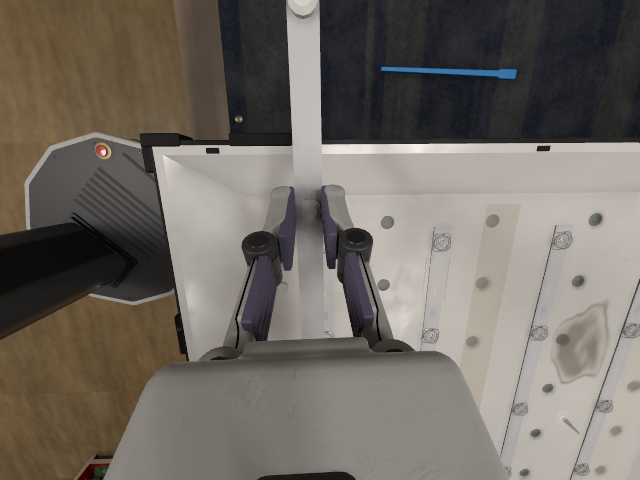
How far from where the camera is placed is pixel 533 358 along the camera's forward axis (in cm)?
28.0

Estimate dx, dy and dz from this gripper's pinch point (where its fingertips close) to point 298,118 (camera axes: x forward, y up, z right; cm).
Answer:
(0.2, 5.7, -0.6)

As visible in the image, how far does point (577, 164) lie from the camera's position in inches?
8.11

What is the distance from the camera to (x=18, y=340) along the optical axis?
115.0 centimetres

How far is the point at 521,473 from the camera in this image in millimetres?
333

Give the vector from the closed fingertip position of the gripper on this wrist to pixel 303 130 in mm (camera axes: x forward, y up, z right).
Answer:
(4, 51, -3)

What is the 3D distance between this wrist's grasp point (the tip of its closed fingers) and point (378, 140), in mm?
99

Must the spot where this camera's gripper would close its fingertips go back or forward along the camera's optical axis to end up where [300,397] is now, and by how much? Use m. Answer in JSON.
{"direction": "back", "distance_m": 0.088}

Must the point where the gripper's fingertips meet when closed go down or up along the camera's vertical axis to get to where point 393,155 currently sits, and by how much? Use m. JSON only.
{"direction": "up", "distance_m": 0.055}

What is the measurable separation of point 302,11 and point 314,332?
0.192m

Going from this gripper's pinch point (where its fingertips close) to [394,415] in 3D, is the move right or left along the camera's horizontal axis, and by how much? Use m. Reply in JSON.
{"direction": "right", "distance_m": 0.021}

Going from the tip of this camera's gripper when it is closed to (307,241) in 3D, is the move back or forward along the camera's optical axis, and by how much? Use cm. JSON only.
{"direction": "forward", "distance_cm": 2.2}

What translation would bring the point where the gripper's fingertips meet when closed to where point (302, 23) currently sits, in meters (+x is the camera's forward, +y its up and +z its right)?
(-0.010, 0.101, -0.003)

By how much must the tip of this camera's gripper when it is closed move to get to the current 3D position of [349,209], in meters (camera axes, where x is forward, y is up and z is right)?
(0.097, 0.017, 0.035)

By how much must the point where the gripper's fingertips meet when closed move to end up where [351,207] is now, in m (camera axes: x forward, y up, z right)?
(0.096, 0.019, 0.037)

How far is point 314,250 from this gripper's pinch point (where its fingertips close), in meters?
0.031

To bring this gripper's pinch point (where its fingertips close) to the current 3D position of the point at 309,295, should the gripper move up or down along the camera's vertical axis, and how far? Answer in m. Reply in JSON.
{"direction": "down", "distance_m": 0.052}

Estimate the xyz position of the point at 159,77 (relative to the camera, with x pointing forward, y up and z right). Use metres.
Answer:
(0.893, 0.605, -0.598)
